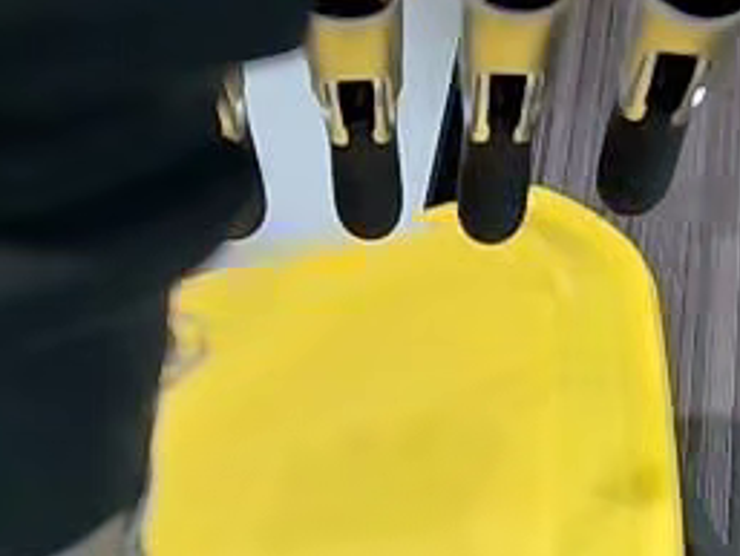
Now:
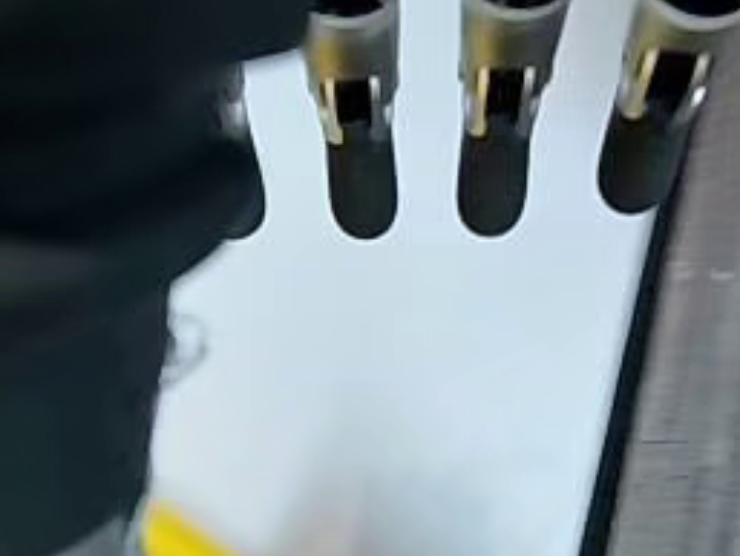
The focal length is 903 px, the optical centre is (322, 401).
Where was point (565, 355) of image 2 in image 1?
hidden
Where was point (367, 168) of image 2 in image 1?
on the gripper
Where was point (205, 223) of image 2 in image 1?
on the gripper
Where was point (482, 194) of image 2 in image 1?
on the gripper
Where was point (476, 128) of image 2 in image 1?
on the gripper
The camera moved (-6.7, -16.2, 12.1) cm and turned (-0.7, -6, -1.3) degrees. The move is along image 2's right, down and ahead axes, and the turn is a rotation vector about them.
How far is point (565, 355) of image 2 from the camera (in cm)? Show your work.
Match in image 1: hidden, so can't triangulate
Estimated depth ~ 77.4 cm
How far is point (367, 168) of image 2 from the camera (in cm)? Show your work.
Match in image 1: it moves with the camera, so can't triangulate
Estimated depth ~ 18.6 cm
